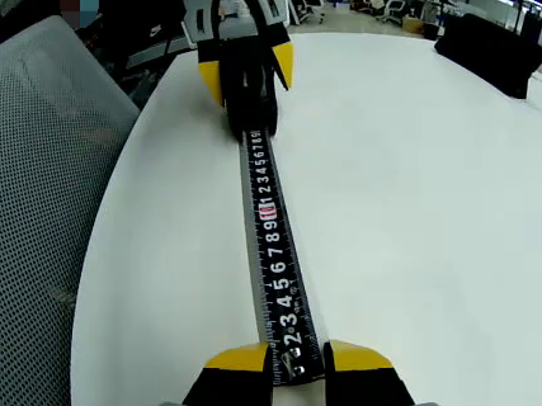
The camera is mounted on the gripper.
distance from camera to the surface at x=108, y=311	0.143 m
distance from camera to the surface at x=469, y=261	0.141 m
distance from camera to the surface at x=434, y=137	0.231 m
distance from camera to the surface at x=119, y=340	0.130 m
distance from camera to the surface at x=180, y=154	0.243 m
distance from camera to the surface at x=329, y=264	0.154 m
